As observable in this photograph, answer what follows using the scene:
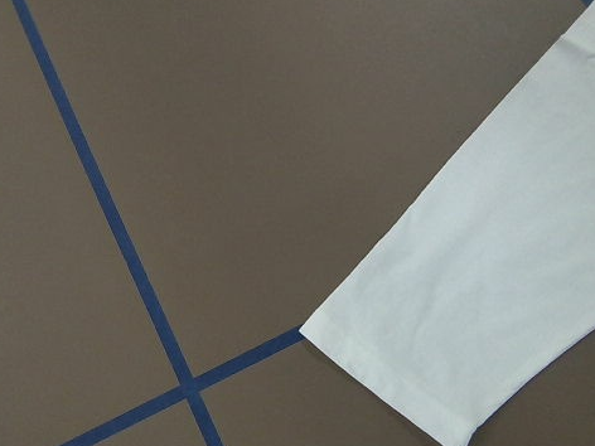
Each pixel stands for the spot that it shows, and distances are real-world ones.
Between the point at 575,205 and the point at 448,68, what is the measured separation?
0.450 ft

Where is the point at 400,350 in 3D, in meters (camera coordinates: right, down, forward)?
(0.069, 0.087, 0.397)

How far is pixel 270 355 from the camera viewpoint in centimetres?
39.9

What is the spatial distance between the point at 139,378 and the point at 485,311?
242 mm

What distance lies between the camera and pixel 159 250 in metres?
0.421

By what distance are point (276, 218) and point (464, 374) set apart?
168 mm

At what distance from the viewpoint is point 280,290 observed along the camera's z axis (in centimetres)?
41.1

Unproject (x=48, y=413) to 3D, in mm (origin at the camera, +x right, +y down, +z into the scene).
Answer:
(-171, 132, 389)

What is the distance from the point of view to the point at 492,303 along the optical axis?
0.406 meters

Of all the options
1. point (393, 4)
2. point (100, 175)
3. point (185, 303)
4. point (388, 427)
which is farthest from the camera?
point (393, 4)

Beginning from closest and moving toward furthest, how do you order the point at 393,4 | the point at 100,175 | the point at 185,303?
the point at 185,303, the point at 100,175, the point at 393,4

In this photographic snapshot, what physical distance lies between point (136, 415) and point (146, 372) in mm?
29

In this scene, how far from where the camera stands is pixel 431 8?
1.554ft

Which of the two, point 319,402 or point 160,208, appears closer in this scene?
point 319,402

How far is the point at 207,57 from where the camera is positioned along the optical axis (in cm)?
46.5

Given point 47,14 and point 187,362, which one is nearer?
point 187,362

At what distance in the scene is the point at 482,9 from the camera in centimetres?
47.2

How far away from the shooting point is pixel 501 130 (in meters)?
0.443

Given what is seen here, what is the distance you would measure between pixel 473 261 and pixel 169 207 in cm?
22.1

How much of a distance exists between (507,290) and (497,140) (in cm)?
11.1

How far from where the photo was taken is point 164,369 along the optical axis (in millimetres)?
396

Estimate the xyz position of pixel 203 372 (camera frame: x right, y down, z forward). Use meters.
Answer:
(-0.065, 0.103, 0.396)

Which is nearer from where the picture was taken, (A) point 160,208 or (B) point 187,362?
(B) point 187,362
